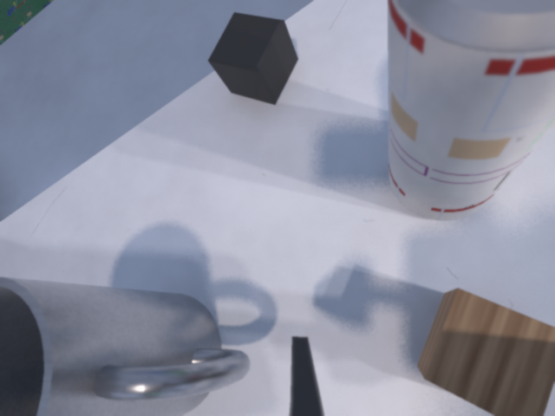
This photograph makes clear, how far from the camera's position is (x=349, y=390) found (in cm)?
17.1

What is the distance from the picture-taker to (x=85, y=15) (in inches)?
12.92

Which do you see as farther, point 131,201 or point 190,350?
point 131,201

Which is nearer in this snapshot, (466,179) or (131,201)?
(466,179)

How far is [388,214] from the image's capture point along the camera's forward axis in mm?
190

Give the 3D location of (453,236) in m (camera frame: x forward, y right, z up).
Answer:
(0.177, 0.091, -0.014)

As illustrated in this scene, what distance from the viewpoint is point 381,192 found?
19.5 cm

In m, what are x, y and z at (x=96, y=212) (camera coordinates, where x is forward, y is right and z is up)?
(0.254, -0.133, -0.004)

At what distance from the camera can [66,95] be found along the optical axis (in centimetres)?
30.3

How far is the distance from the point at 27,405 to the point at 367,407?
15.4 cm

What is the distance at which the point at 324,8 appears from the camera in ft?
0.80

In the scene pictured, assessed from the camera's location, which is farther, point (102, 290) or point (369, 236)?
point (369, 236)

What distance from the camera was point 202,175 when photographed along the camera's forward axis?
0.23 metres

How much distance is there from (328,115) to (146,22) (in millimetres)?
196

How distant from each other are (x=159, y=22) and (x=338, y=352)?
292 mm

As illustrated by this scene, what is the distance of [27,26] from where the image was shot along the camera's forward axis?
0.35 meters

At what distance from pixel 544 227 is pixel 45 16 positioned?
1.490 ft
